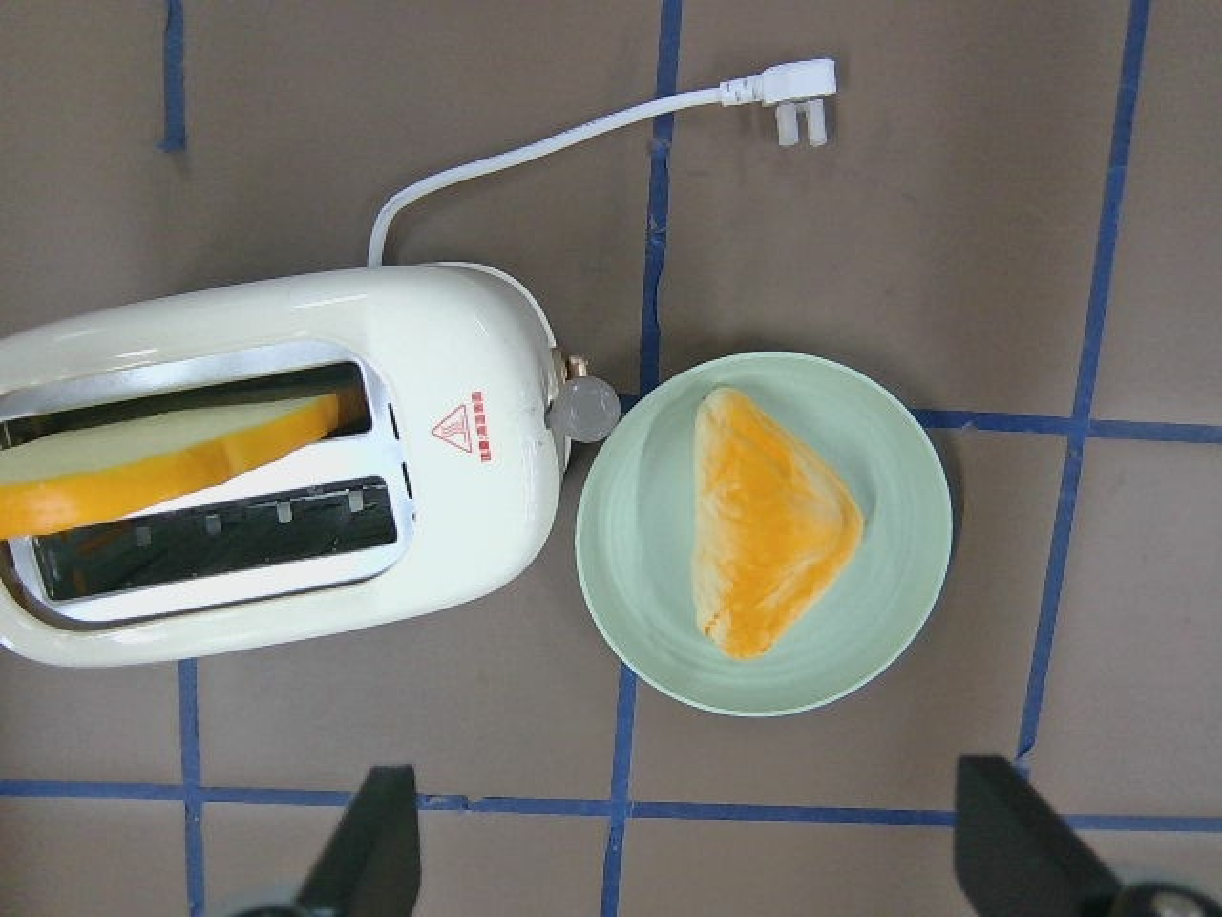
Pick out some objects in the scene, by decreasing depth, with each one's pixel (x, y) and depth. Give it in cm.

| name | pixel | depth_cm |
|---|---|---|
| light green plate | [636, 501] | 47.6 |
| bread slice | [776, 526] | 43.7 |
| white toaster | [443, 488] | 31.4 |
| bread slice | [62, 480] | 22.7 |

